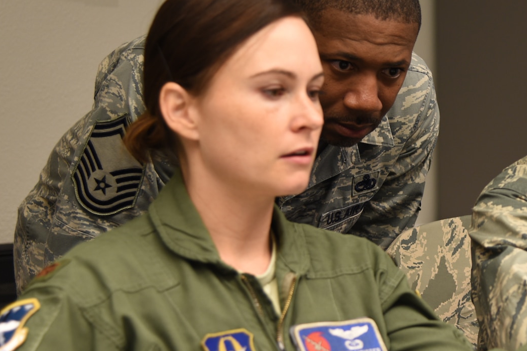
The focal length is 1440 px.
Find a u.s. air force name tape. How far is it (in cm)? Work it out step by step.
Position in the image: (339, 345)
Endpoints: (297, 345), (386, 346)
Size in the image = √((386 − 297)² + (346 − 345)²) = 89 px
True size ≈ 9.0 cm
Depth = focal length × true size ÷ size in the image = 1440 × 9.0 ÷ 89 = 145.6 cm
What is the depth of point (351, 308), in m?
1.52
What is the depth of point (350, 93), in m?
1.93
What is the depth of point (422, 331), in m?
1.56
